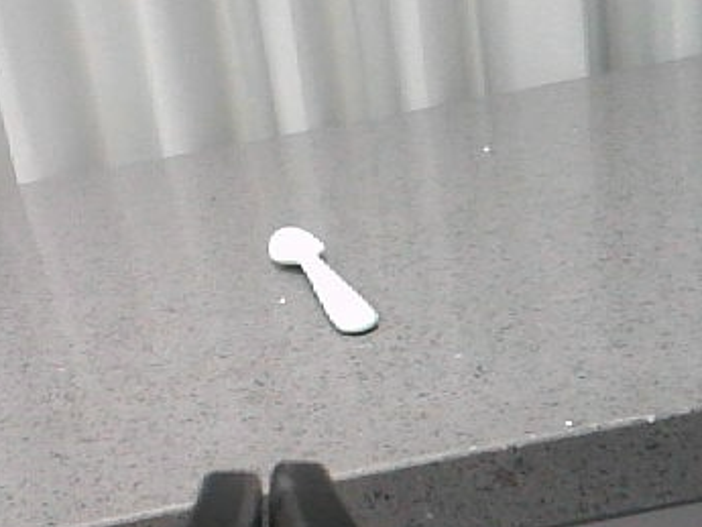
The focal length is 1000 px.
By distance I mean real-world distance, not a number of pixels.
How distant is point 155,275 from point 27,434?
0.204 m

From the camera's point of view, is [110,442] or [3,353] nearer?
[110,442]

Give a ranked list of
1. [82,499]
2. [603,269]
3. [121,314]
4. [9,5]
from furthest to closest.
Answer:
[9,5]
[121,314]
[603,269]
[82,499]

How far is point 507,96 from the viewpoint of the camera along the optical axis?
1.002m

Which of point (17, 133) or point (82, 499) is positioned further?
point (17, 133)

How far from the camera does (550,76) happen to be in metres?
1.043

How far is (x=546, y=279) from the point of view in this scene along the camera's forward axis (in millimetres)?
545

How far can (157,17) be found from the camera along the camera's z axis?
0.959m

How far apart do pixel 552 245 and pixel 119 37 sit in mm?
562

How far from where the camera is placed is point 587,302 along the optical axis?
51.1cm

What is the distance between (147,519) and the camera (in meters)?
0.381

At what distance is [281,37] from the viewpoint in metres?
0.985

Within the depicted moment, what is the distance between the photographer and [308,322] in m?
0.534

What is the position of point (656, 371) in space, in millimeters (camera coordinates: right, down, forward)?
(125, 45, 433)

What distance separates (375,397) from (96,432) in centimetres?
12.7

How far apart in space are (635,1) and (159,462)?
0.812 metres

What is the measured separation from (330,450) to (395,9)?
683 millimetres

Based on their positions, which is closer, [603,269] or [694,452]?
[694,452]

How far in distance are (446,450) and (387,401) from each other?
0.165 ft

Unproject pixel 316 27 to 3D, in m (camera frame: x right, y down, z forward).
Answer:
(-0.035, -0.234, 1.010)

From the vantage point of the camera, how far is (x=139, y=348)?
1.749 feet

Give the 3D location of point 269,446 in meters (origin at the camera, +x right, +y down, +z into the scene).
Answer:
(-0.034, 0.076, 0.416)

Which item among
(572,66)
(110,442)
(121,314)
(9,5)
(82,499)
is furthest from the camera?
(572,66)
